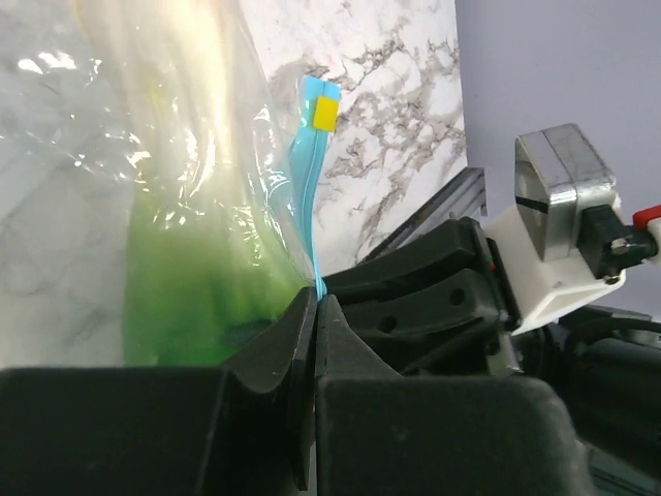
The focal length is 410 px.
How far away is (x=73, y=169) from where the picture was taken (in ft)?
0.771

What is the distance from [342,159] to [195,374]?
0.401 meters

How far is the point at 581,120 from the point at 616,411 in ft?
1.713

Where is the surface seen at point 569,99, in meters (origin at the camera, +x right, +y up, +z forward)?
(0.334, 0.216, 0.565)

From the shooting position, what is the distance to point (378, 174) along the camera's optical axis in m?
0.474

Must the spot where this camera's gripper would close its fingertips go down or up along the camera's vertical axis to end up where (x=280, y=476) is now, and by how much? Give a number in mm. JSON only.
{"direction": "down", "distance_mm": 20}

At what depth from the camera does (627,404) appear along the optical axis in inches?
6.85

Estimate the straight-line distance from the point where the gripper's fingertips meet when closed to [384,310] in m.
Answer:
0.046

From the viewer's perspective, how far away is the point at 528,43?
1.828 ft

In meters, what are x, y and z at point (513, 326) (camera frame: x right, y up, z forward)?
(0.077, -0.031, 0.171)

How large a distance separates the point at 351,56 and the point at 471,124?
32.5 cm

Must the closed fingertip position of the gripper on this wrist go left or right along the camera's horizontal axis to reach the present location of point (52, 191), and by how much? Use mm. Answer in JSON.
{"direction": "left", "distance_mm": 154}

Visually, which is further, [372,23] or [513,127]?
[513,127]

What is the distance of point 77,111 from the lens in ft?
0.761

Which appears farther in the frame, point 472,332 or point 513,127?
point 513,127

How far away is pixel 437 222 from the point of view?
61.1 centimetres

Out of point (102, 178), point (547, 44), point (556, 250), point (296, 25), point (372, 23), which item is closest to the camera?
point (556, 250)

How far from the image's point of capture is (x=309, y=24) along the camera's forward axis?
357 mm

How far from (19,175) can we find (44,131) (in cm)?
2.8

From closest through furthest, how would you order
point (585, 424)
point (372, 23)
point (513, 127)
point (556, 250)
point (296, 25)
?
point (556, 250)
point (585, 424)
point (296, 25)
point (372, 23)
point (513, 127)

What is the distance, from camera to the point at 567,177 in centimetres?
14.1

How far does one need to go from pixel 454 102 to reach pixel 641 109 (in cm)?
23.8

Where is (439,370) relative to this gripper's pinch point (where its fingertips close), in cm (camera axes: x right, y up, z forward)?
(5.8, -3.8, 4.6)

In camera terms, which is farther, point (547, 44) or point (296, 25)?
point (547, 44)

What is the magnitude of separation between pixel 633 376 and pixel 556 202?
0.100 m

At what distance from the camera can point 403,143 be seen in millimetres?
506

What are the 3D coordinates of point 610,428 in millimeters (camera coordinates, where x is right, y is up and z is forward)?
(124, -78, 178)
